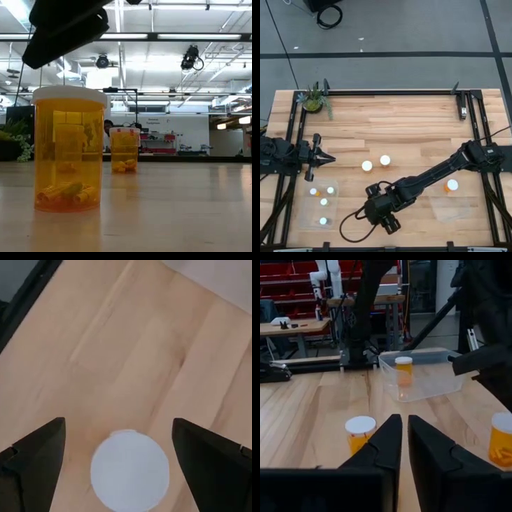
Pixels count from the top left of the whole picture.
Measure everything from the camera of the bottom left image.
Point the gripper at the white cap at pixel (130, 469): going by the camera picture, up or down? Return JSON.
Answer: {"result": "down"}
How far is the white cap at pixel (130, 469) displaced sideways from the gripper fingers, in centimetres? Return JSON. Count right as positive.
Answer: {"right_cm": 0.6}
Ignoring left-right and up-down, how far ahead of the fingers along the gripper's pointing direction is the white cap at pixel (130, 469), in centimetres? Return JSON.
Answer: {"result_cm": 0.6}
